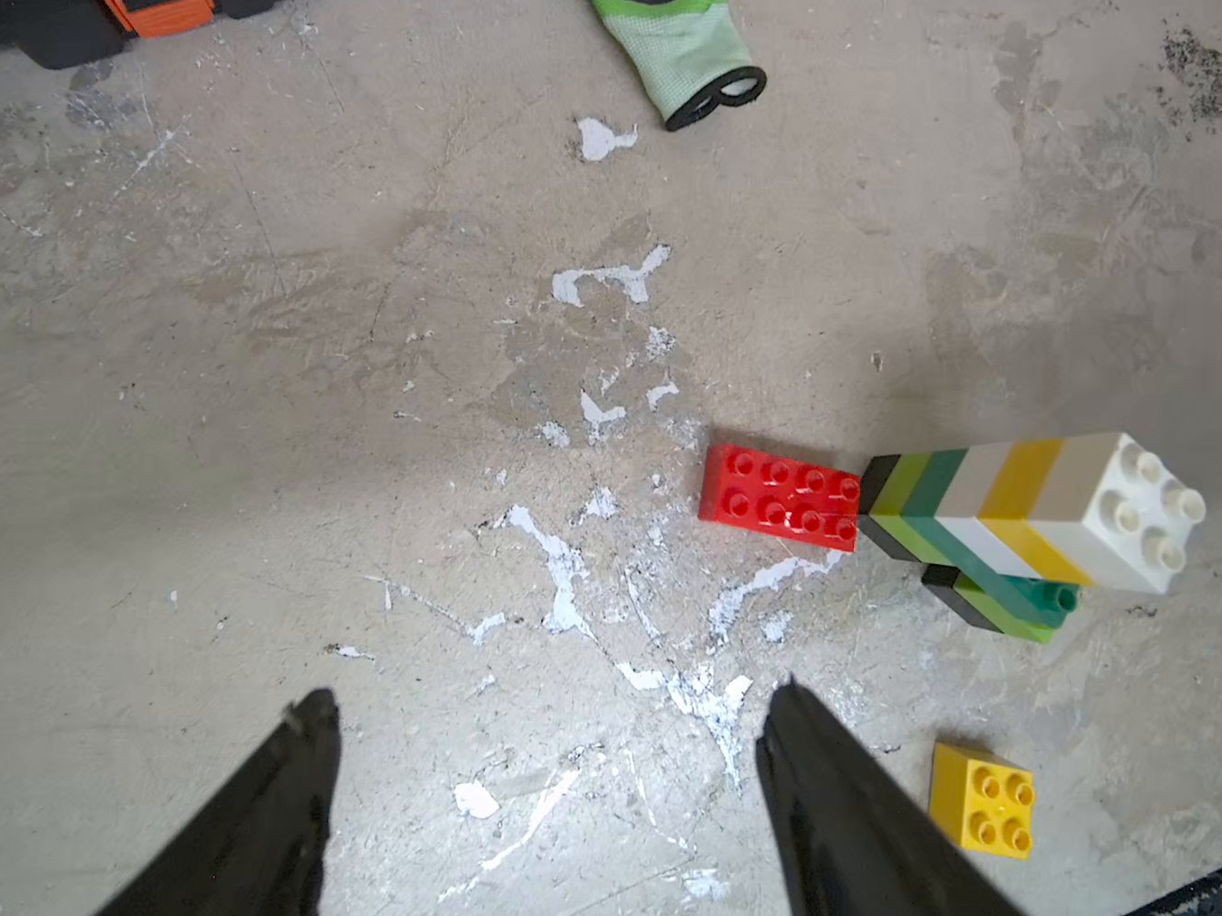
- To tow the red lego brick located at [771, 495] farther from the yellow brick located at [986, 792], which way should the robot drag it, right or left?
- left
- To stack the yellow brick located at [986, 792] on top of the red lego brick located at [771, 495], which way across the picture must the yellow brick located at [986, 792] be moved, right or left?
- left
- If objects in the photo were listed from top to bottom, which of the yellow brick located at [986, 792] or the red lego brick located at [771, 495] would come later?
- the yellow brick
